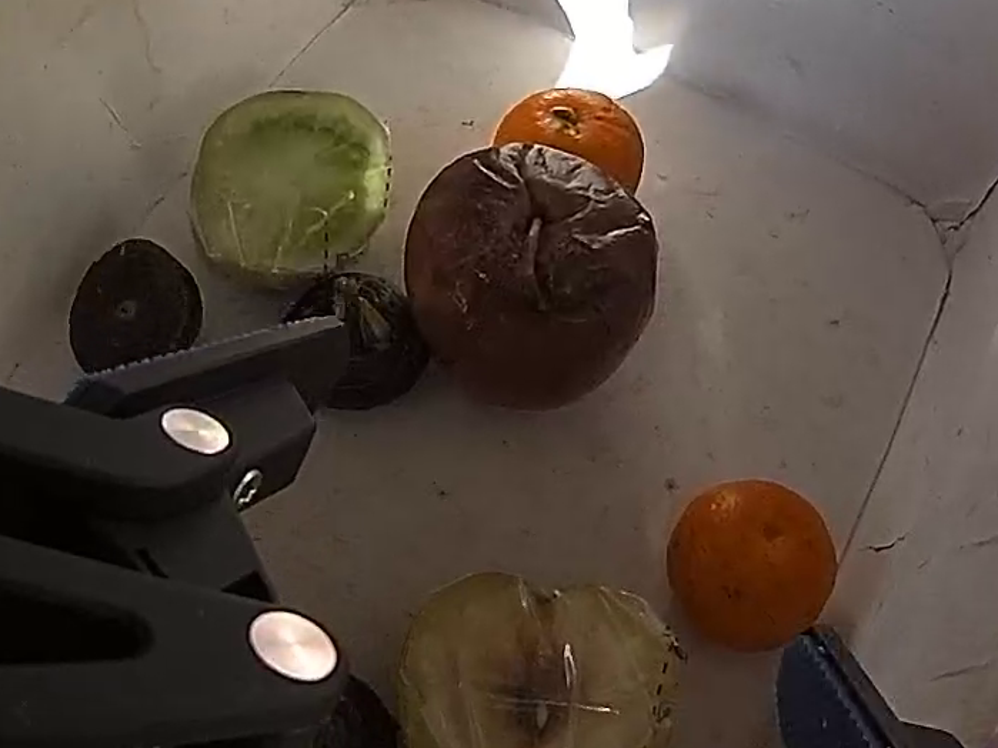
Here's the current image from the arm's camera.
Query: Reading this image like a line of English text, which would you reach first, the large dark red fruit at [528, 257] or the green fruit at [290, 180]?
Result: The green fruit
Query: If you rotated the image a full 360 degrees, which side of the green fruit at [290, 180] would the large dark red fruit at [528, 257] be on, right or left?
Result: Right
